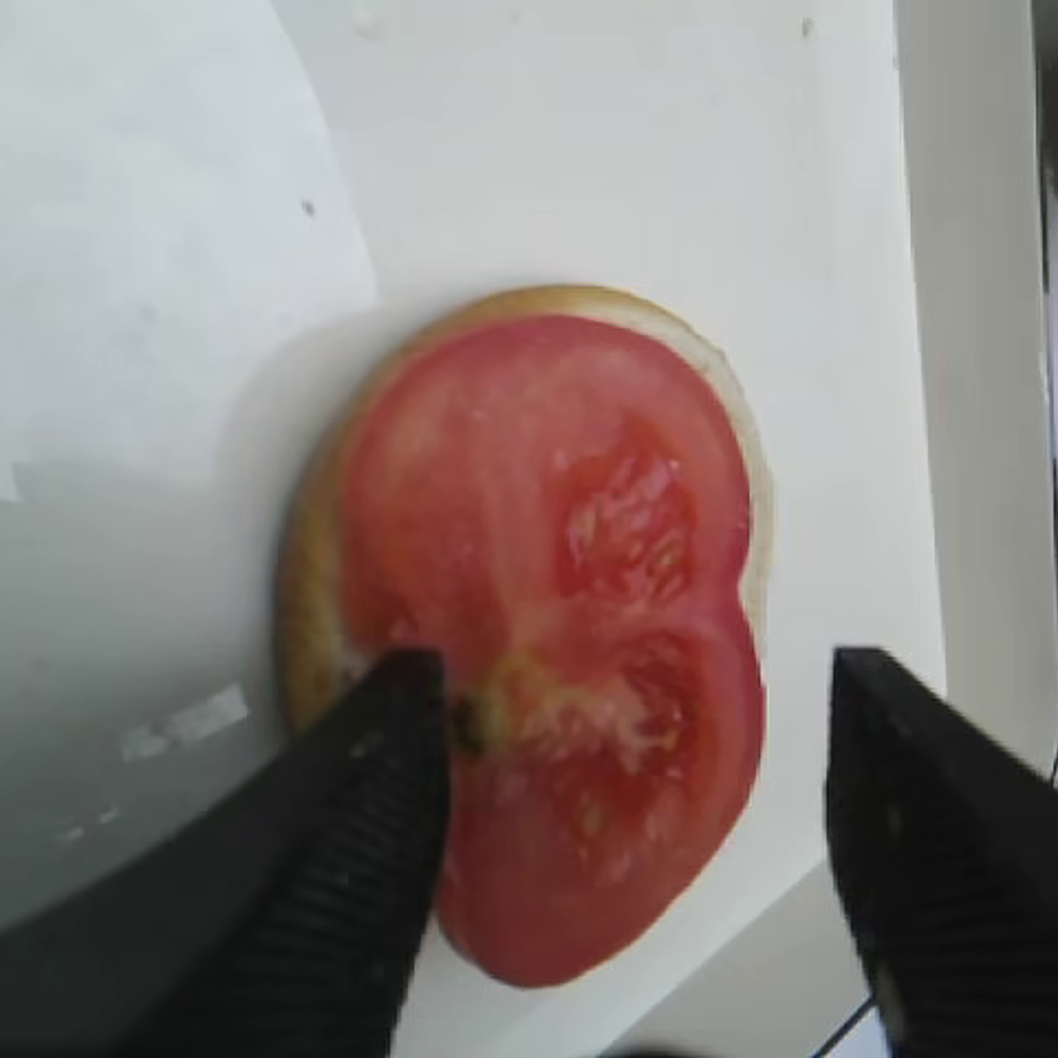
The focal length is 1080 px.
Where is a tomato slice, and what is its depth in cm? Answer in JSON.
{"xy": [554, 629], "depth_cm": 14.0}
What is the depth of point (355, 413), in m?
0.13
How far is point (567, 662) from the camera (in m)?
0.14
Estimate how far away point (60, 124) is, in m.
0.12
